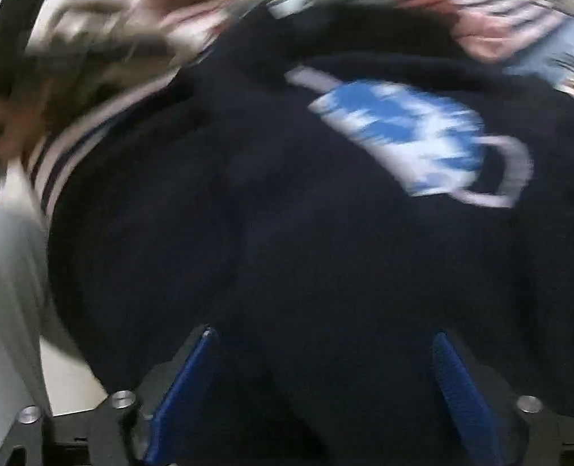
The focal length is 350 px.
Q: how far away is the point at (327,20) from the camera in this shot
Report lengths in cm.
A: approximately 31.0 cm
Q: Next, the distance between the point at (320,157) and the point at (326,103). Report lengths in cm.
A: approximately 9.6 cm
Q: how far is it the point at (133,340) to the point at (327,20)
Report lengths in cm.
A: approximately 33.4 cm
